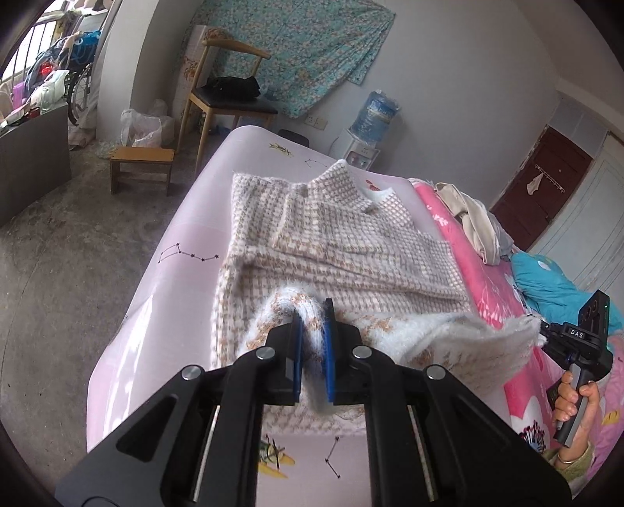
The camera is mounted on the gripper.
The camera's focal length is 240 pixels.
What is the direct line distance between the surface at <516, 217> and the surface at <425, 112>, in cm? 169.3 centimeters
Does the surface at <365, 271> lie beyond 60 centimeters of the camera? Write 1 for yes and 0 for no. 0
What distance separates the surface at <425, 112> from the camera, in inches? 64.3 inches
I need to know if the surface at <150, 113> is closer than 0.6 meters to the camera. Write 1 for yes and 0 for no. 0
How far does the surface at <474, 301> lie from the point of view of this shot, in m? 0.453 meters
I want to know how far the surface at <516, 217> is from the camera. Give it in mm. 2049 millimeters
